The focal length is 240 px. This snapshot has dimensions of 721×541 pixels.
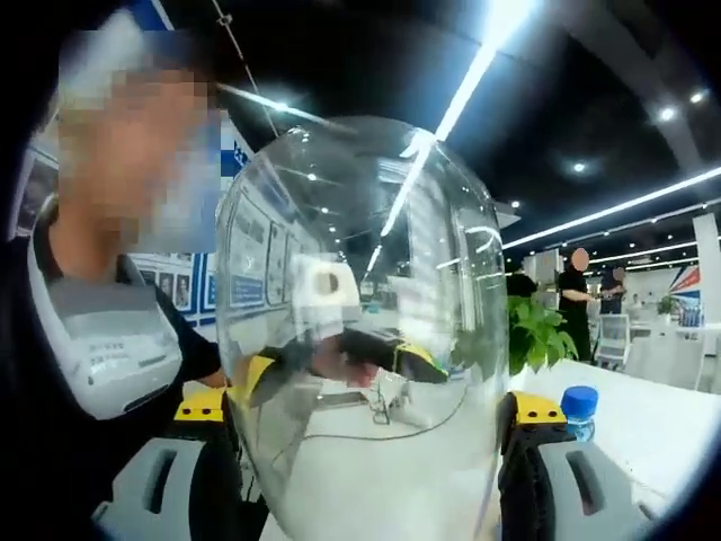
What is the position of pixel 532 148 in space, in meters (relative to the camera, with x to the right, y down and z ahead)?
(1.895, -1.503, 2.003)

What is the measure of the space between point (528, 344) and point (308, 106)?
2750 mm

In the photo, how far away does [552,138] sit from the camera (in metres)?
1.709

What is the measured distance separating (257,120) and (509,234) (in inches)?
187.16

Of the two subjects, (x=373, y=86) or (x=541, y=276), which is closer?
(x=373, y=86)

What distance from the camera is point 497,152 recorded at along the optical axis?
7.561ft

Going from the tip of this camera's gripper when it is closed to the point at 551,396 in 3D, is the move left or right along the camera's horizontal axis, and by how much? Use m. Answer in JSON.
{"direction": "right", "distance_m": 0.568}

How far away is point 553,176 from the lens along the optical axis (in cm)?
228.3

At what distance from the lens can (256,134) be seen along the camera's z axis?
2146 millimetres

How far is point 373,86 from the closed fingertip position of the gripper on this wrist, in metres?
2.454

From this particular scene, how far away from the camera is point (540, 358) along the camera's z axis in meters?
0.448

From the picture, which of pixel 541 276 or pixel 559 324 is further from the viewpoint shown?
pixel 541 276

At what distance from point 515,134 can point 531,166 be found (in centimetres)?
61.5

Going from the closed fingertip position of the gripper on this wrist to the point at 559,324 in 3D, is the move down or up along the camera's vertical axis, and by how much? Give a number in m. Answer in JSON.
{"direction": "down", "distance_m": 0.073}

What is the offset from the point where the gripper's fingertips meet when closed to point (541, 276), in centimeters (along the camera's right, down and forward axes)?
(321.4, -6.0, 352.8)

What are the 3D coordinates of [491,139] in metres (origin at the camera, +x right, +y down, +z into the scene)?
(1.385, -1.566, 2.124)

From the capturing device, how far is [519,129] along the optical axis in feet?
5.960

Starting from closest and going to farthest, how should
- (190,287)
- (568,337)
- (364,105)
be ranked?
1. (568,337)
2. (190,287)
3. (364,105)

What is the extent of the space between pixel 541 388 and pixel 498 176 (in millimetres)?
3006

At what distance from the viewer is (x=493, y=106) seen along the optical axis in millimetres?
1661

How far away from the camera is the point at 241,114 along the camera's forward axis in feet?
5.552

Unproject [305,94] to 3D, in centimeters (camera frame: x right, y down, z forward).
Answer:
(-65.2, -186.6, 184.4)

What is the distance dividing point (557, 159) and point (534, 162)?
0.328m

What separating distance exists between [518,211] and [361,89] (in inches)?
122.98

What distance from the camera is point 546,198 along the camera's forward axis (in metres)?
2.773

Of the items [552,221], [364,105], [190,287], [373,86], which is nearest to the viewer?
[190,287]

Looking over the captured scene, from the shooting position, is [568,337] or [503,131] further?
[503,131]
